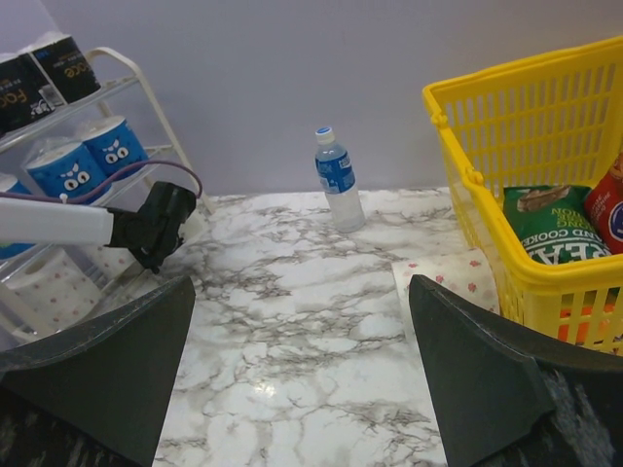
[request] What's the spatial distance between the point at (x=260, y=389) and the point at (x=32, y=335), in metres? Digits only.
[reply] 0.493
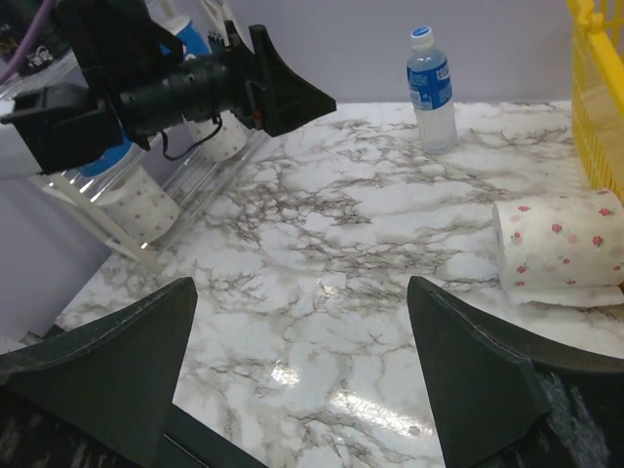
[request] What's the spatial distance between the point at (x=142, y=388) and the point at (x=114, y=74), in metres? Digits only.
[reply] 0.325
